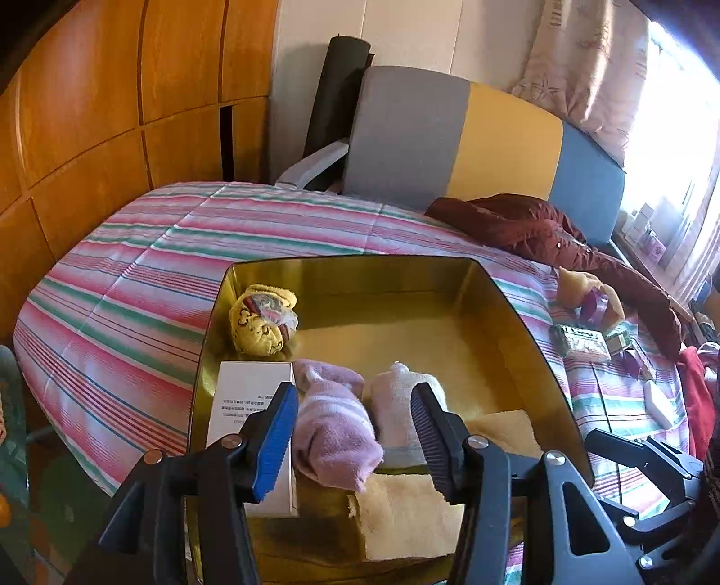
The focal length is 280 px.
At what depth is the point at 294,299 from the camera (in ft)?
0.80

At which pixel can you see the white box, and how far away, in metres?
(248, 396), 0.150 metres

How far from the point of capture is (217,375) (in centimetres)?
18.7

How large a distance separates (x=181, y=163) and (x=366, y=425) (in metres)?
0.95

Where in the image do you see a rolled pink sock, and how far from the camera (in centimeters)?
(333, 432), 13.9 centimeters

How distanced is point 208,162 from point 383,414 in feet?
3.42

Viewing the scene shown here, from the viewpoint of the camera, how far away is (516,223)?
0.37 meters

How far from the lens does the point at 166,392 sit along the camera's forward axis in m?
0.20

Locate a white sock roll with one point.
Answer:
[392,405]

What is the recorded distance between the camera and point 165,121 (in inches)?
20.60

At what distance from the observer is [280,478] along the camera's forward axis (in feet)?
0.39

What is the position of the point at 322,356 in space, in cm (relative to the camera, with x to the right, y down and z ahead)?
(-2.7, 3.8, 24.3)

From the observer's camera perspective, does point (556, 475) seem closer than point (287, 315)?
Yes

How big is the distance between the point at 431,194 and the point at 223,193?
0.69 m

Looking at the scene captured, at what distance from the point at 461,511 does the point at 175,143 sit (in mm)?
1023

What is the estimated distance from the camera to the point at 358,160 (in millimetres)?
873

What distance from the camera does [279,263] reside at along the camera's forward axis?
0.853ft

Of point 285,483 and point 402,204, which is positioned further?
point 402,204

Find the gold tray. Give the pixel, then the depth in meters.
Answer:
(500,300), 0.253 meters

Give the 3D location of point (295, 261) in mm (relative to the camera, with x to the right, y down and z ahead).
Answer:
(-56, -51, 263)

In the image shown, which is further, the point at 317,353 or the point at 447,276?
the point at 447,276
